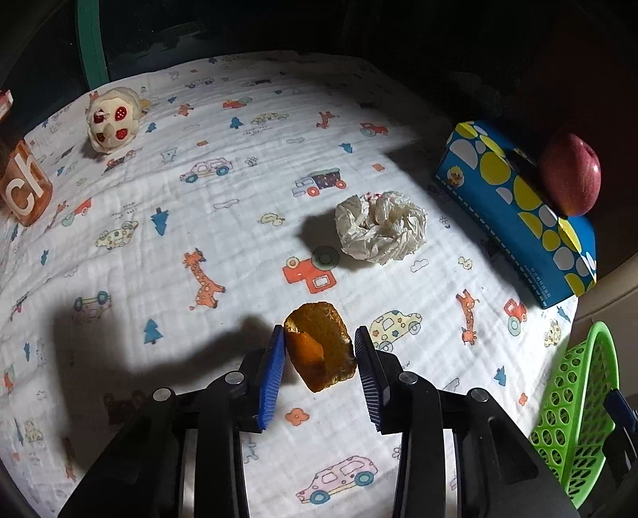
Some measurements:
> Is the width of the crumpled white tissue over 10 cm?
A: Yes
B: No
B
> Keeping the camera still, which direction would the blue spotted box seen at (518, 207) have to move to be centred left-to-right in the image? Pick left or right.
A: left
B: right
A
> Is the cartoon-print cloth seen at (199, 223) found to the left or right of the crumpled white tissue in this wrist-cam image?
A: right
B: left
B
